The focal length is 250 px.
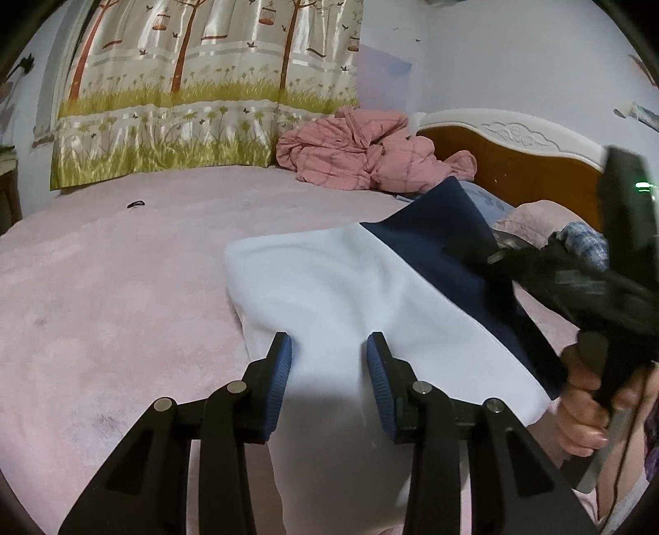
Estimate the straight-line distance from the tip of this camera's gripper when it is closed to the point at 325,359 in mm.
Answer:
14

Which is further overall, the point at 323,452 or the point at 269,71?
the point at 269,71

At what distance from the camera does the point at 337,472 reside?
83 mm

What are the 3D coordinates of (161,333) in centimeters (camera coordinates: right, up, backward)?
(-15.5, -5.5, -19.3)

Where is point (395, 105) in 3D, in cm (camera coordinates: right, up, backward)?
(40.9, 102.8, -125.7)

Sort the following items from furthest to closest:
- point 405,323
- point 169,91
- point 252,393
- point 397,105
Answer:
point 397,105, point 169,91, point 405,323, point 252,393

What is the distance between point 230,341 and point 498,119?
138.4 centimetres

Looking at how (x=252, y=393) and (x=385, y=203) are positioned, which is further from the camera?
(x=385, y=203)

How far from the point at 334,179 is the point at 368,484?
37.32 inches

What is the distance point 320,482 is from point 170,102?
51.87 inches

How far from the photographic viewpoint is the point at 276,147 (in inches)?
40.86

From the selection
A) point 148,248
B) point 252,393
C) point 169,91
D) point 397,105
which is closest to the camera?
point 252,393

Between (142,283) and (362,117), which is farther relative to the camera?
(362,117)

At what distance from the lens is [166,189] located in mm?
633

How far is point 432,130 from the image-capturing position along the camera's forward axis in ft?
3.959

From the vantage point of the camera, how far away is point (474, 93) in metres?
0.936

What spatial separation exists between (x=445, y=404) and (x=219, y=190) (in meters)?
0.745

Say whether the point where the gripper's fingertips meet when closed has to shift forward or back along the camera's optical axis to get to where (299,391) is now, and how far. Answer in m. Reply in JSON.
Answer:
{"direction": "back", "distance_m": 0.024}

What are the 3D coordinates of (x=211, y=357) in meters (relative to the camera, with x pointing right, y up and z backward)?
(-0.096, -0.069, -0.185)

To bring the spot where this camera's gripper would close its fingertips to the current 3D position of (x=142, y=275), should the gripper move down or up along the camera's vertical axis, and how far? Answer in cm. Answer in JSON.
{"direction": "up", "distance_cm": 3.4}

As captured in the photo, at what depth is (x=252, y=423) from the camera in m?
0.064

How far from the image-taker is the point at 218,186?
0.700 meters

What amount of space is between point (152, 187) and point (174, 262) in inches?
22.60

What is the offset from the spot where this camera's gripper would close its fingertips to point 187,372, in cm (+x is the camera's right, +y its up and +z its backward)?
(-11.0, -4.2, -3.4)

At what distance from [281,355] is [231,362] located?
11.0 centimetres

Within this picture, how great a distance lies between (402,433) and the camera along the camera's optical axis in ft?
0.201

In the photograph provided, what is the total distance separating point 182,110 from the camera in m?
0.819
